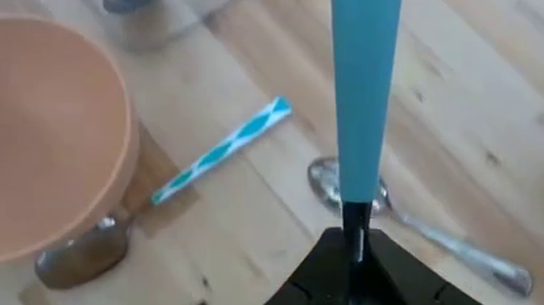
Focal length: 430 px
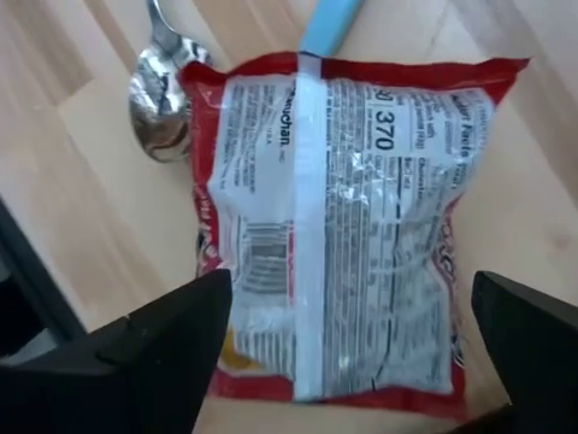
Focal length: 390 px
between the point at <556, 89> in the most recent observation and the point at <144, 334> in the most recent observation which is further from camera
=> The point at <556, 89> in the most recent observation
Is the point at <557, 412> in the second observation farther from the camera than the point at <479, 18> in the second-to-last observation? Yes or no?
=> No
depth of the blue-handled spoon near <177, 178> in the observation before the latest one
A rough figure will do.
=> 0.31 m
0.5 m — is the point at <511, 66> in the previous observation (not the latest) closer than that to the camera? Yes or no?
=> Yes
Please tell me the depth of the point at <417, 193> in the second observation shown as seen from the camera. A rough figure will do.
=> 0.12 m
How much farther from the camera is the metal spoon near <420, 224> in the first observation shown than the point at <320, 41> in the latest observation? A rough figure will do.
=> 0.13 m
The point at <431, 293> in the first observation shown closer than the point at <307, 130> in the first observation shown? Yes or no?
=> Yes
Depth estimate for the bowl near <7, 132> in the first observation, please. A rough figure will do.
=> 0.32 m
